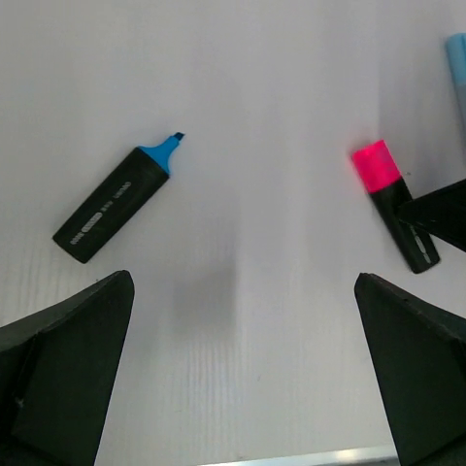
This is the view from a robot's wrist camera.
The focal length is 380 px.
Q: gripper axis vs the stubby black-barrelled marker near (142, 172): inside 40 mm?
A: No.
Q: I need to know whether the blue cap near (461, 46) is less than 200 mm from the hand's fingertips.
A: No.
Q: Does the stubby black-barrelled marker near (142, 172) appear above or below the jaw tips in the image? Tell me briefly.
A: In the image, the stubby black-barrelled marker near (142, 172) is above the jaw tips.
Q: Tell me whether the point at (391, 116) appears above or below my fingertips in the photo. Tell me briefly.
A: The point at (391, 116) appears above the fingertips in the photo.
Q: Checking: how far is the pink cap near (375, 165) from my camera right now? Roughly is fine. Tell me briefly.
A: Roughly 273 mm from the viewpoint.
